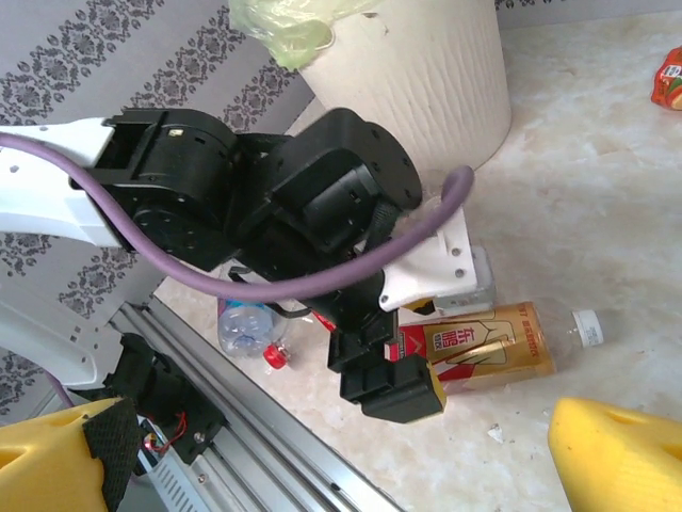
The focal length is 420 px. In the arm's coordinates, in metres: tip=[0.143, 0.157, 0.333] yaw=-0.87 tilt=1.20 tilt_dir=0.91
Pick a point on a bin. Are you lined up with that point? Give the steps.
Bin: at (426, 75)
Where the gripper would land, going straight down: below the picture
Error right in the picture ≈ 0.023 m
Error up in the picture ≈ 0.402 m
Picture right, in the arm's axes = (cos(yaw), sin(yaw)) = (cos(-0.87), sin(-0.87)) = (0.645, -0.764)
Picture up, in the arm's axes = (-sin(yaw), cos(yaw)) = (0.764, 0.645)
Move = error right * picture right + error up * picture up = 0.023 * (0.645, -0.764) + 0.402 * (0.764, 0.645) = (0.322, 0.242) m
Goal = tip + move = (0.143, 0.157) + (0.322, 0.242) = (0.465, 0.399) m
Length of the move = sqrt(0.322^2 + 0.242^2) = 0.403 m
Lined up (within 0.02 m)? 0.403 >= 0.02, so no
